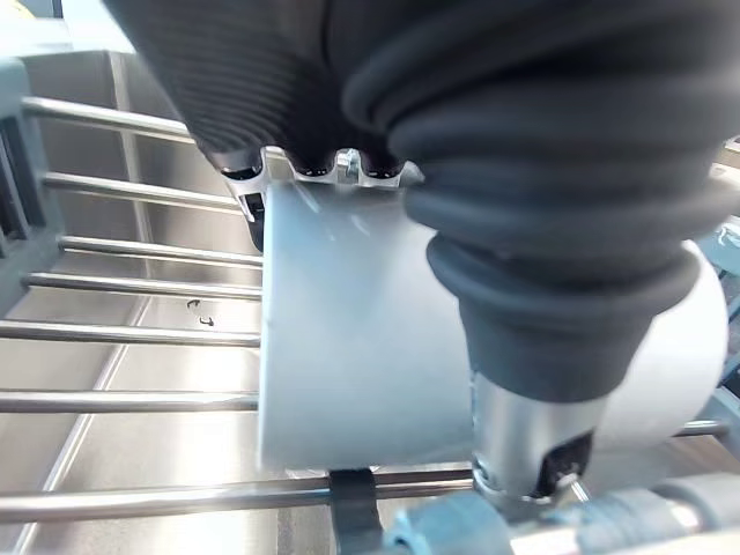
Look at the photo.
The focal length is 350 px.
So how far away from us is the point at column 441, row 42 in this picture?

44 mm

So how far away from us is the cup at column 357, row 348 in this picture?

90 mm

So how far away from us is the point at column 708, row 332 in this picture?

95 mm

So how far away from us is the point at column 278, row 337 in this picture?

88 mm

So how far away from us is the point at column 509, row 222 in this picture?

51 mm

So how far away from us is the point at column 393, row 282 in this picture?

92 mm

